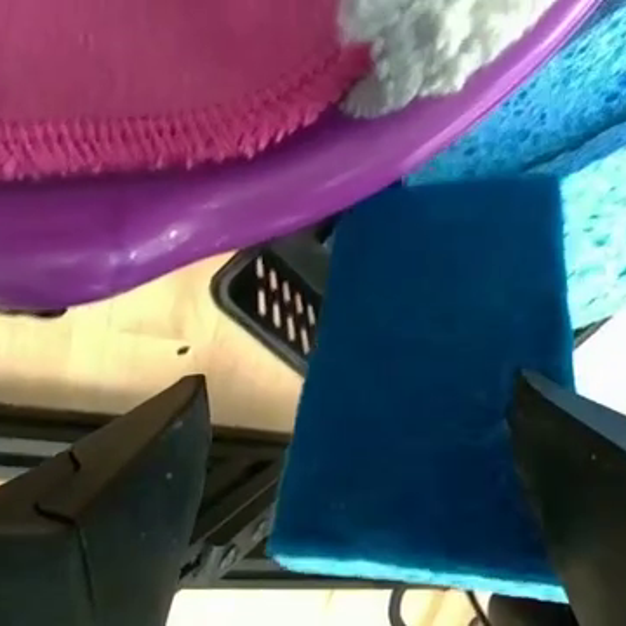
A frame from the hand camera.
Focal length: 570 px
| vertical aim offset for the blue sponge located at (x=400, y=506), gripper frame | 1.5cm down |
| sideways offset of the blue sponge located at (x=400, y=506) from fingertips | 0.5cm to the right |
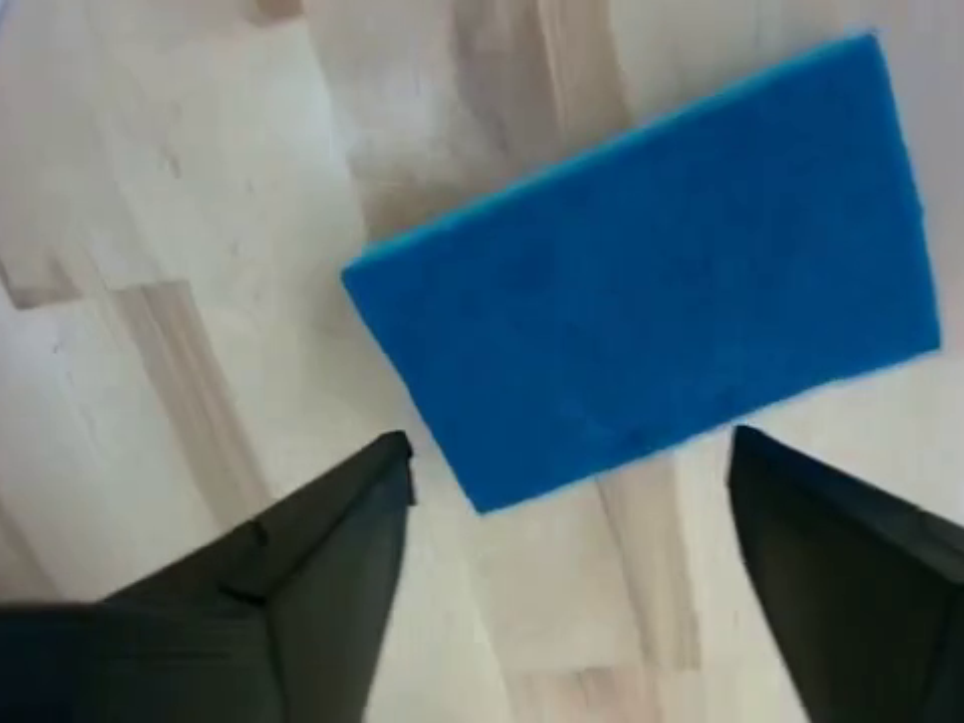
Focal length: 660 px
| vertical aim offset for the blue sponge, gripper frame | 2.7cm up |
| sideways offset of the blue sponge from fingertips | 2.1cm to the right |
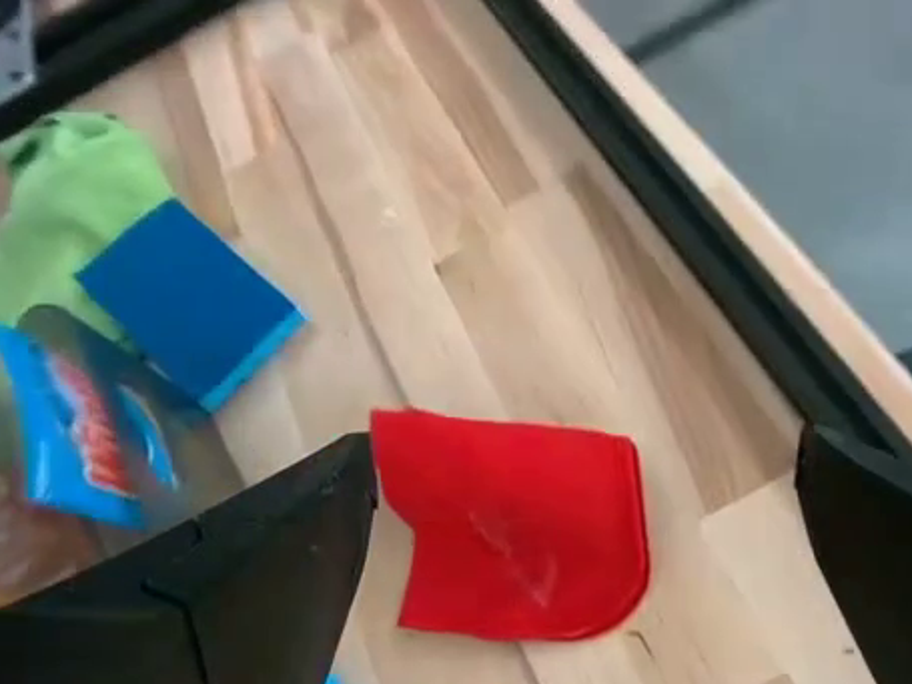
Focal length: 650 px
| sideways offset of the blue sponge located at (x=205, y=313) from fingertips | 17.4cm to the left |
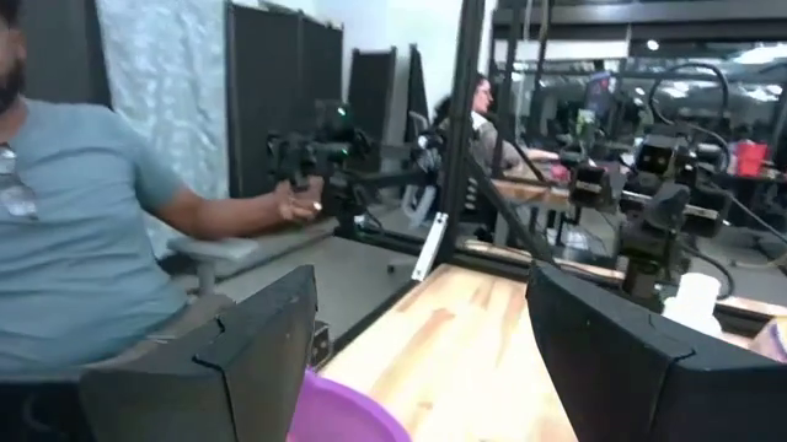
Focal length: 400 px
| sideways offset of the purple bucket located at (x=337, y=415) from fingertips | 4.5cm to the left |
